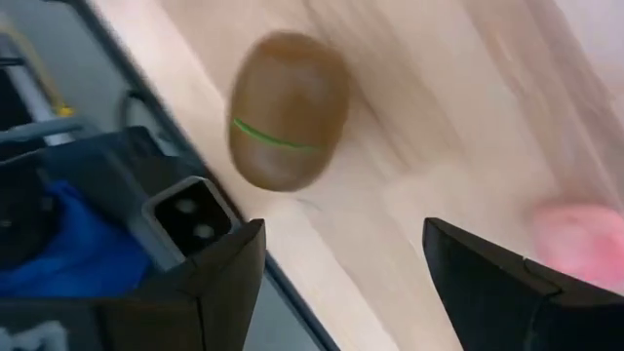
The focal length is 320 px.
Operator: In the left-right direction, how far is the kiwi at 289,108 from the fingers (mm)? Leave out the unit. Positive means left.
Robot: 19
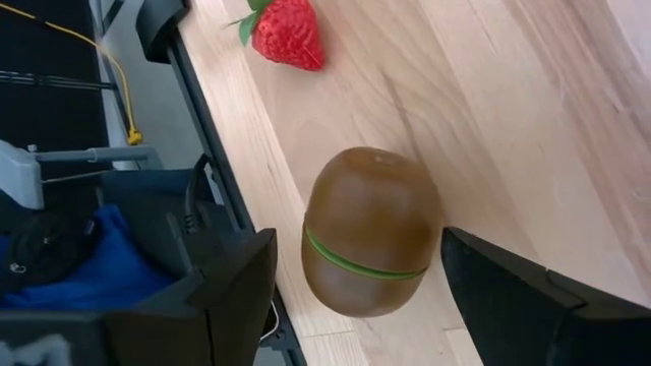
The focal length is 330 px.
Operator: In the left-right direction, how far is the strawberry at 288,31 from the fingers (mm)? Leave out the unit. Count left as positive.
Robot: 27
